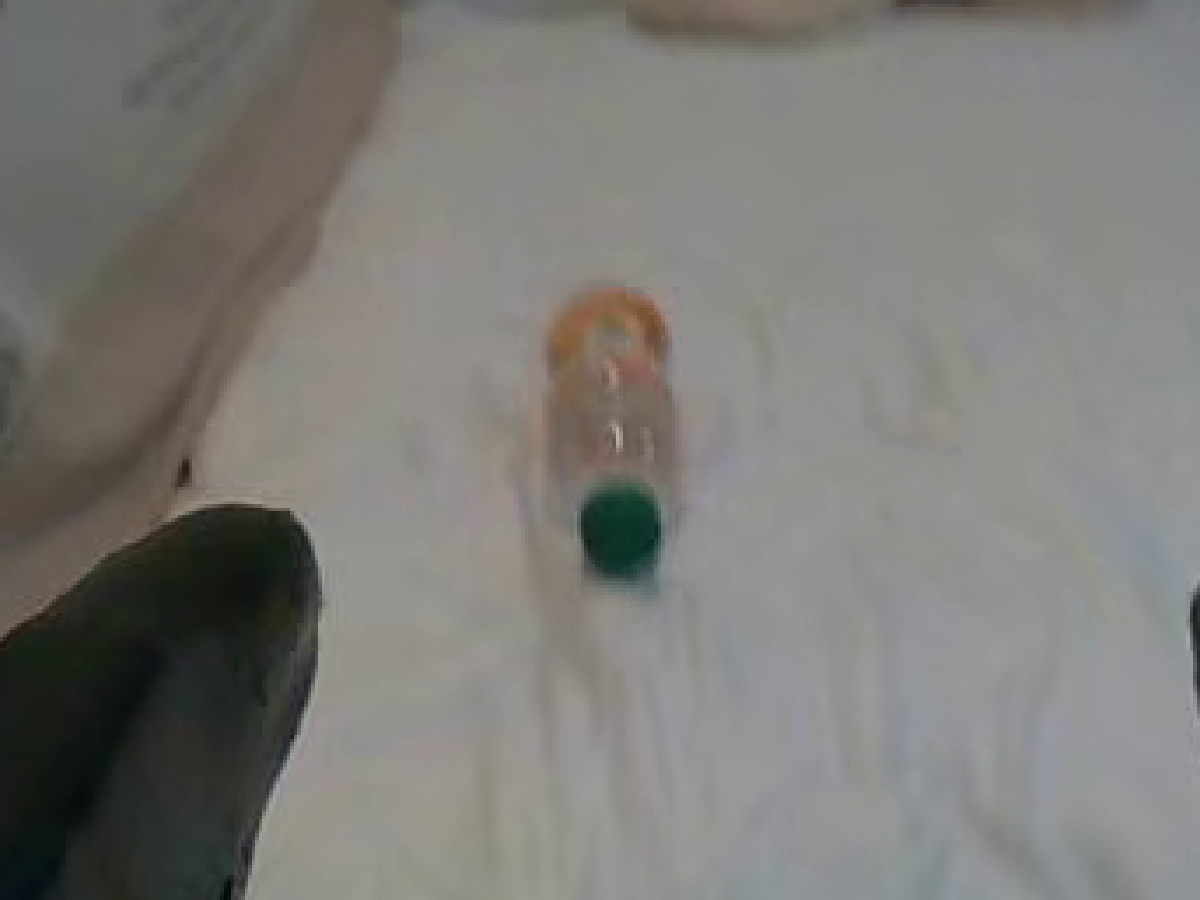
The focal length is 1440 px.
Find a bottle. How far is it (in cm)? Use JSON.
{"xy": [613, 421], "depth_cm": 56.4}
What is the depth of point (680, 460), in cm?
59.2
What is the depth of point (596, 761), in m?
0.443
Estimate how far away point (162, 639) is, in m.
0.079
